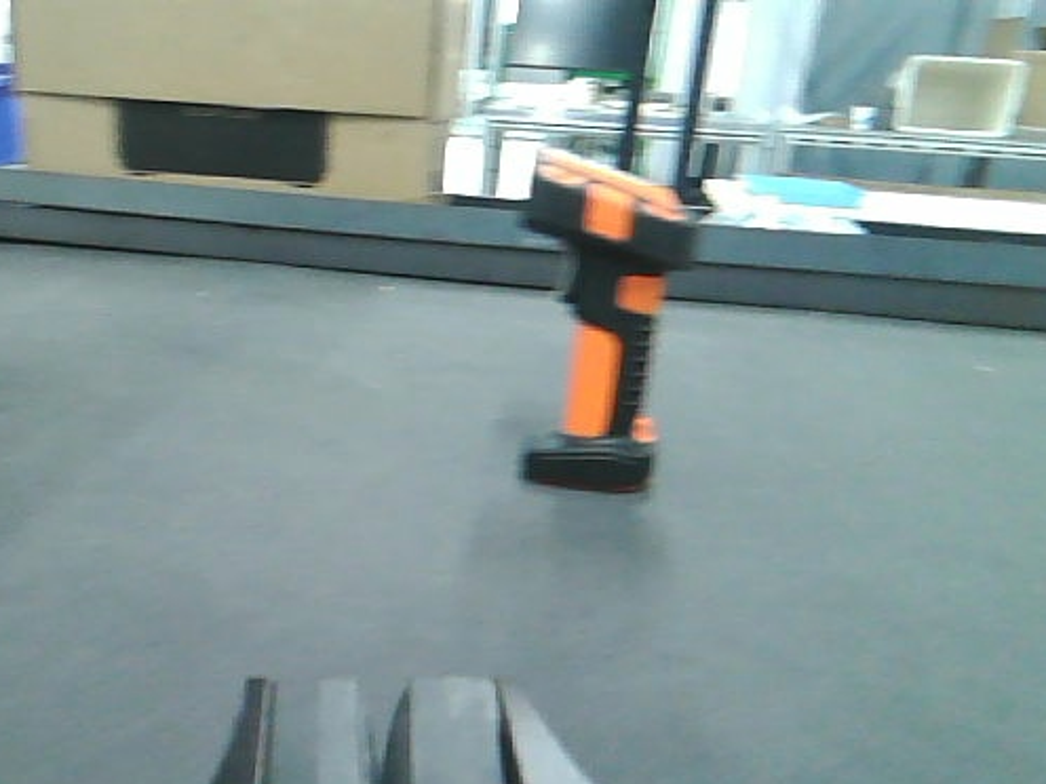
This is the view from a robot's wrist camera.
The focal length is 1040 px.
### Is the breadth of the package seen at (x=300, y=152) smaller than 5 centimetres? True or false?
false

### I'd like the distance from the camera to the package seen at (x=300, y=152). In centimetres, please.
approx. 115.9 centimetres

